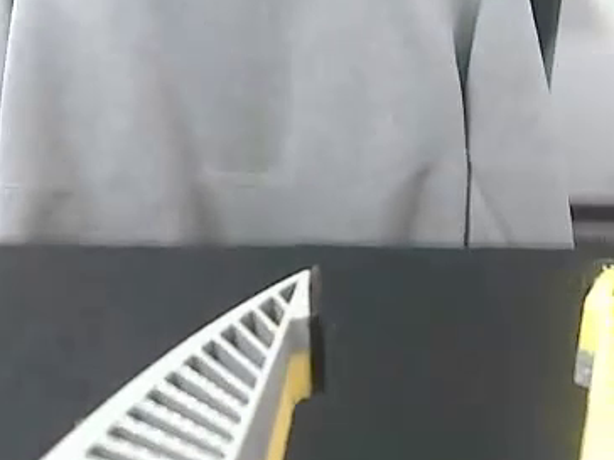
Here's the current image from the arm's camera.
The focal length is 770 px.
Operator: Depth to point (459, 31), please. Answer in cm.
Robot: about 75.7 centimetres
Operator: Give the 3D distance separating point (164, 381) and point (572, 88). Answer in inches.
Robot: about 84.7 inches
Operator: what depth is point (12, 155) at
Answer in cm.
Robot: about 74.4 centimetres
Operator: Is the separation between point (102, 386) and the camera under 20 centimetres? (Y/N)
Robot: N
